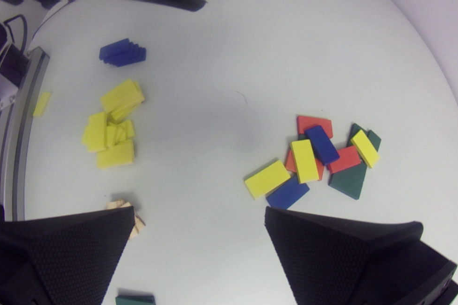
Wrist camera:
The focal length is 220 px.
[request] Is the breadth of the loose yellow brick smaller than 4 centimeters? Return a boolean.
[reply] True
